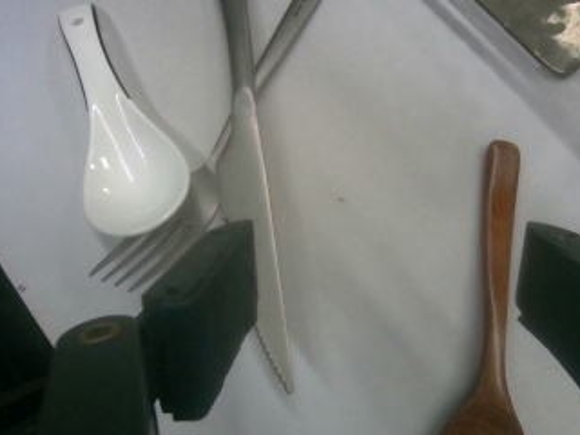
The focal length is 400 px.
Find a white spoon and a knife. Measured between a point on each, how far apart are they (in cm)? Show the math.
White spoon: at (136, 169), depth ≈ 16.4 cm
Knife: at (240, 169), depth ≈ 16.6 cm
Difference across the image ≈ 4.3 cm
Depth difference = 16.6 - 16.4 = 0.2 cm
Straight-line distance = √(difference across the image² + depth difference²) = √(4.3² + 0.2²) = 4.3 cm
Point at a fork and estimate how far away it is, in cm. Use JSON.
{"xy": [153, 251], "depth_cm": 16.1}
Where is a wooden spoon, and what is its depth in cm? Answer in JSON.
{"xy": [486, 417], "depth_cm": 15.1}
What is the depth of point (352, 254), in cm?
17.6
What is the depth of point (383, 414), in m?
0.159
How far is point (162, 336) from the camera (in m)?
0.065
